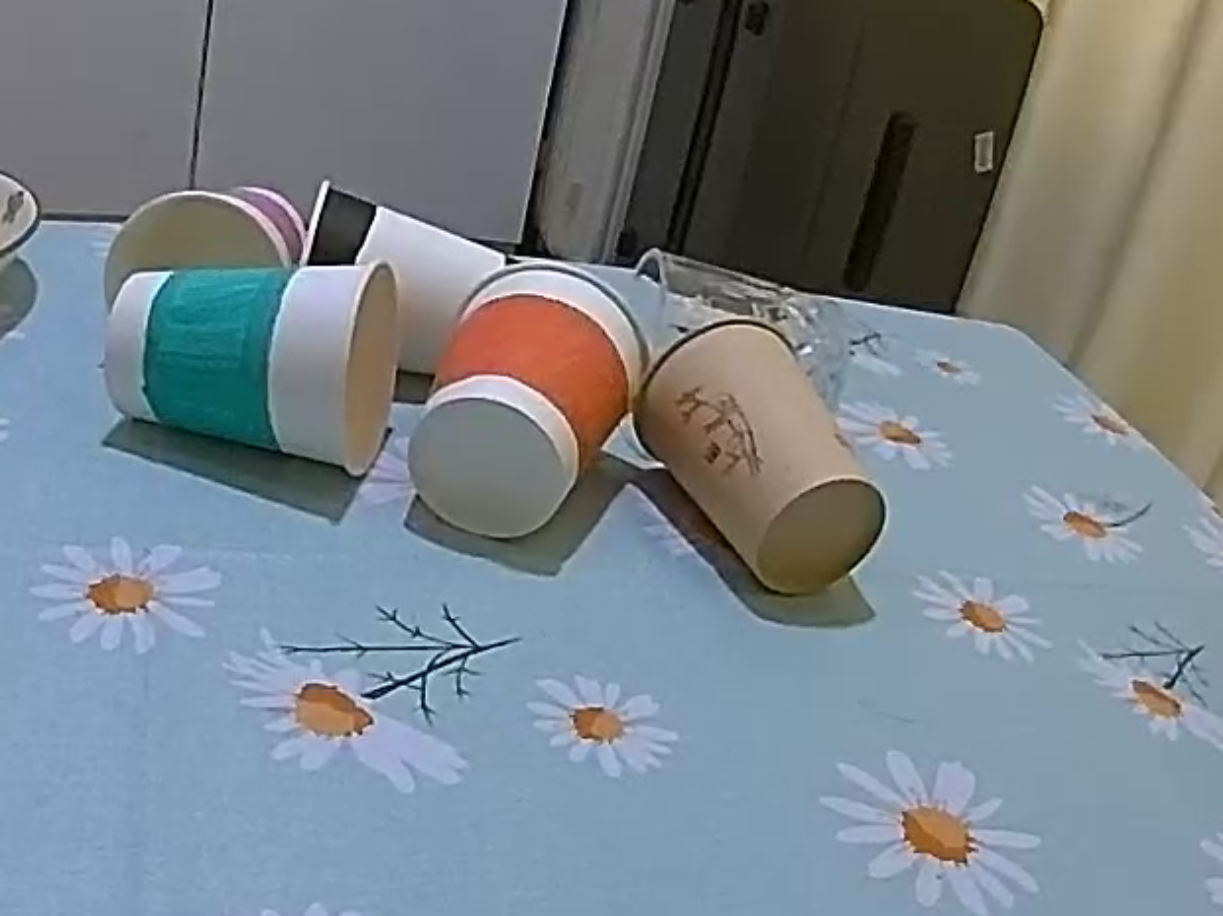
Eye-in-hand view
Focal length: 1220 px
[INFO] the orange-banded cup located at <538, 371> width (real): 6.3 cm
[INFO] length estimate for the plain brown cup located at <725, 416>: 10.2 cm
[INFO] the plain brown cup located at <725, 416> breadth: 5.6 cm
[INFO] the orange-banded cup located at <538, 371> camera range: 39.6 cm
